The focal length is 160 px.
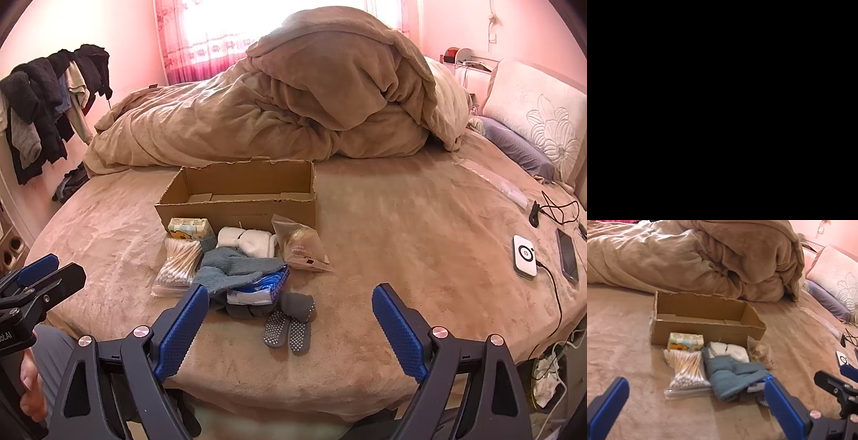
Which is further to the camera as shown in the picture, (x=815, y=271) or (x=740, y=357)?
(x=815, y=271)

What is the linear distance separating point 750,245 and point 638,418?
0.50 meters

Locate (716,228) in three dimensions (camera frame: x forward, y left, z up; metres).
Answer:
(0.446, 0.009, 0.321)

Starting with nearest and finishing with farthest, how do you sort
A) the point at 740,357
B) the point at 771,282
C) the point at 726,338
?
the point at 740,357 < the point at 726,338 < the point at 771,282

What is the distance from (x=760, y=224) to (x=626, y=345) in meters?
0.47

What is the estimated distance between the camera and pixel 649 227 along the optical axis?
598 millimetres

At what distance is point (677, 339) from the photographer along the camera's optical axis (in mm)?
286

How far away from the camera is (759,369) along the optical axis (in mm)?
291

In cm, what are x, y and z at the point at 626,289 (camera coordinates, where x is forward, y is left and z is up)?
(46.5, 31.4, 14.1)

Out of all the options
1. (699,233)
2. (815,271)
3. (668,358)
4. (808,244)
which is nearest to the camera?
(668,358)

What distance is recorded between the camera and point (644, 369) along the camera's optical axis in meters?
0.26

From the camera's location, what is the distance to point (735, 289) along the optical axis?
58.0cm

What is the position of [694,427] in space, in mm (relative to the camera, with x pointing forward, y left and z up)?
(220, 39, -154)

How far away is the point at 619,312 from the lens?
363 millimetres

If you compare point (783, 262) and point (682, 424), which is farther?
point (783, 262)

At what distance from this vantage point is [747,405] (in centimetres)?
28.0

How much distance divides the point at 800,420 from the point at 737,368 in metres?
0.22

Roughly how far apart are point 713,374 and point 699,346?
0.211ft

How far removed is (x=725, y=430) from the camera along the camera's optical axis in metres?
0.23

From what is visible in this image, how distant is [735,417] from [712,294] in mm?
415

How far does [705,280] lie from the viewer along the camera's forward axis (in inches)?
20.52

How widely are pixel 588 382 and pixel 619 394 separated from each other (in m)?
0.20

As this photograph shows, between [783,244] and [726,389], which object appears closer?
[726,389]
